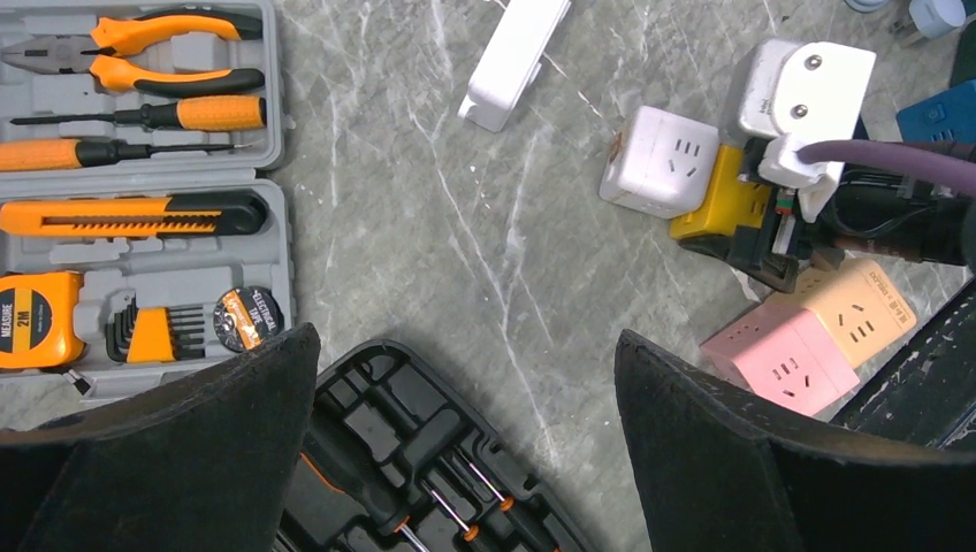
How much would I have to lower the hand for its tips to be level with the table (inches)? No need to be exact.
I'd estimate 8 inches.
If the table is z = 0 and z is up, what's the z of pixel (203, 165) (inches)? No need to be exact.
It's 1 inch up.
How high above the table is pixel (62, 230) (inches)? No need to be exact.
It's 1 inch up.
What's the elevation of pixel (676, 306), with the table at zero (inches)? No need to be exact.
It's 0 inches up.
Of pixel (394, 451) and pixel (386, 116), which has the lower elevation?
Pixel (386, 116) is lower.
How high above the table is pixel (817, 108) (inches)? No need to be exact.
Its height is 7 inches.
